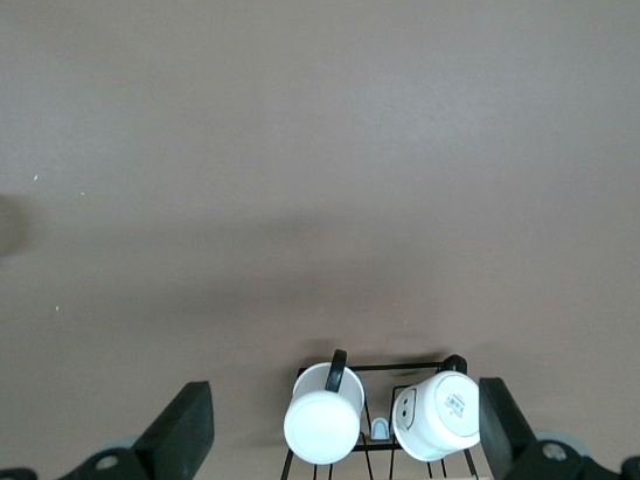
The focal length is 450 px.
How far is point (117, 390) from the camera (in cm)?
65.6
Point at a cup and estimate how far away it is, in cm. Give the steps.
Location: (322, 416)
Edges: (315, 464), (333, 357)
Span in the image = √((333 - 315)² + (464 - 357)²) = 109 px
Actual span ≈ 12.2 cm
Distance from the camera = focal length · actual span / span in the image = 450 · 12.2 / 109 = 50.4 cm
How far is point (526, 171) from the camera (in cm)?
61.6
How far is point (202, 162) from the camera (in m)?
0.608
